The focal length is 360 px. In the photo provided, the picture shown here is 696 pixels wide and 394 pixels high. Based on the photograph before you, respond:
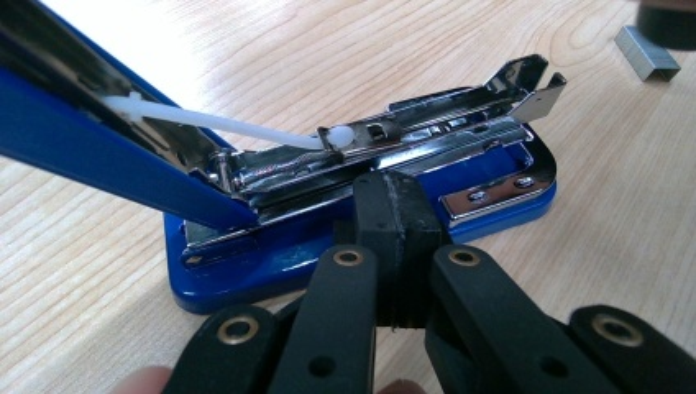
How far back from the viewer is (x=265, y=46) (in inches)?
7.25

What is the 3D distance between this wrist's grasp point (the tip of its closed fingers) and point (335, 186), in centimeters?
1.6

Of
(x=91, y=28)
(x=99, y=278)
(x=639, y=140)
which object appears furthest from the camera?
(x=91, y=28)

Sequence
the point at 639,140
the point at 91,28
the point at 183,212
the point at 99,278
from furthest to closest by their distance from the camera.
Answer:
1. the point at 91,28
2. the point at 639,140
3. the point at 99,278
4. the point at 183,212

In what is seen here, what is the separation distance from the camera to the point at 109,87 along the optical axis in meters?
0.067

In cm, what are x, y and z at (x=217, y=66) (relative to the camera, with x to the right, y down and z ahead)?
(-6.4, -6.4, 17.5)

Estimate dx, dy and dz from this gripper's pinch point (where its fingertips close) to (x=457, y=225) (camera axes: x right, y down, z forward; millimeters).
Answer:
(24, 7, 0)

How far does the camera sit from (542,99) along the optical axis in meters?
0.112

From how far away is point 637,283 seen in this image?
0.114m

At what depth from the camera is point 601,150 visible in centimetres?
14.7

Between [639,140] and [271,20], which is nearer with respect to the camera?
[639,140]

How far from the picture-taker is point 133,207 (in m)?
0.128

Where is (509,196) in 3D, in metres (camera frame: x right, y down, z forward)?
(0.051, 0.000, 0.113)

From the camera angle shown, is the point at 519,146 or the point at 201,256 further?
the point at 519,146

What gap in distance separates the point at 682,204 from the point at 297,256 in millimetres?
143

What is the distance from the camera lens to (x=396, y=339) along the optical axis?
0.104m

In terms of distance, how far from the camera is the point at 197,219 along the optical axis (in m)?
0.091

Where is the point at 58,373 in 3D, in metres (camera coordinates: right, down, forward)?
(-0.080, 0.049, 0.097)

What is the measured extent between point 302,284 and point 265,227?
0.82 inches

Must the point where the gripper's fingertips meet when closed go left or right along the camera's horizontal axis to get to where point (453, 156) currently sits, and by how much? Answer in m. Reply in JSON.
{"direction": "right", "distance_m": 0.023}

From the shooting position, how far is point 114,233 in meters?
0.122

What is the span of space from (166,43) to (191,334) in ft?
0.505

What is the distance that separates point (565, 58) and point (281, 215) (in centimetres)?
17.1

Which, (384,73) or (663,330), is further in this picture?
(384,73)

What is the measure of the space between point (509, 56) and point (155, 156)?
0.177 meters

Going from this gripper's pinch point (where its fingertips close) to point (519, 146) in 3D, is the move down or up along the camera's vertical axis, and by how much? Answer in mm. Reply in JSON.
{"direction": "up", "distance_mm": 19}

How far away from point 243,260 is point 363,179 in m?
0.045
